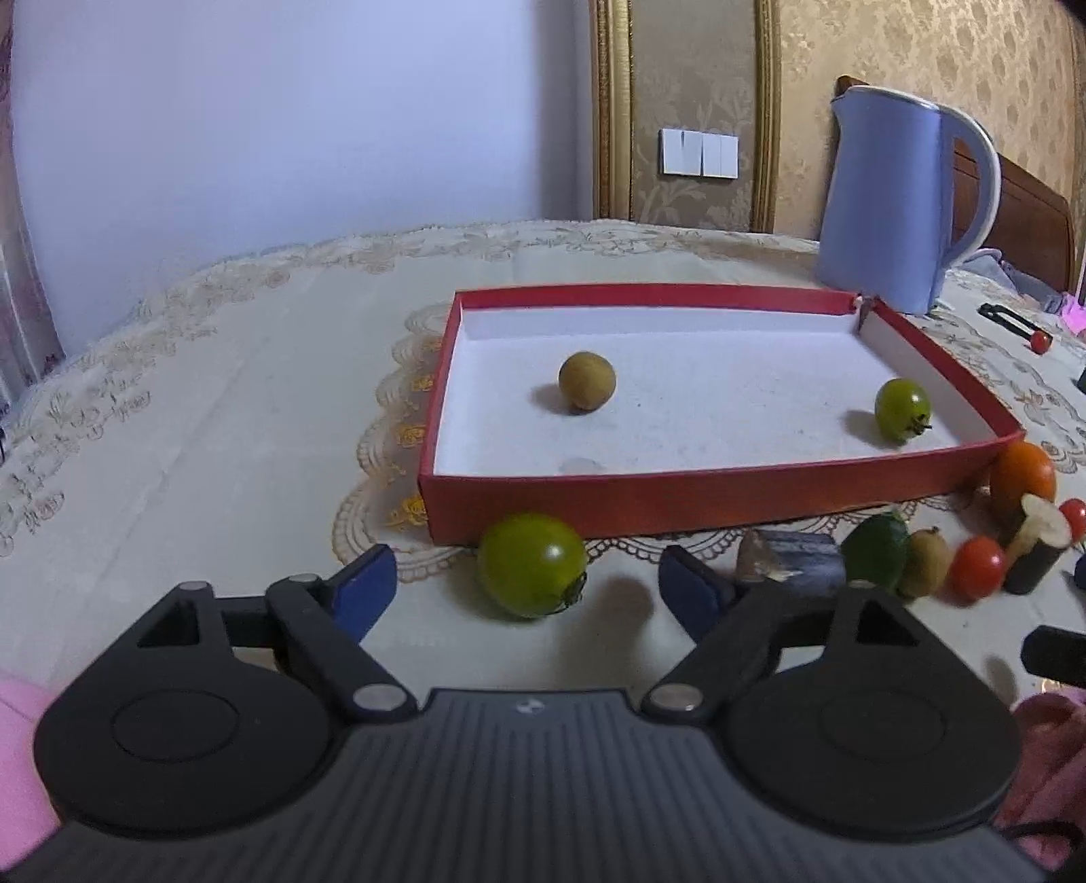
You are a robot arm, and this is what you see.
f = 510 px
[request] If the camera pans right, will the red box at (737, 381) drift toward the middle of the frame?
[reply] Yes.
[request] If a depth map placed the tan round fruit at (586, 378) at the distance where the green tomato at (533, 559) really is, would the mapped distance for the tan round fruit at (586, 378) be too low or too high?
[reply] Too low.
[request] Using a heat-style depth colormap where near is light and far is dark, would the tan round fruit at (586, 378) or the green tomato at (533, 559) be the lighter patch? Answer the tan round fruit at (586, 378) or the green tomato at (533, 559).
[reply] The green tomato.
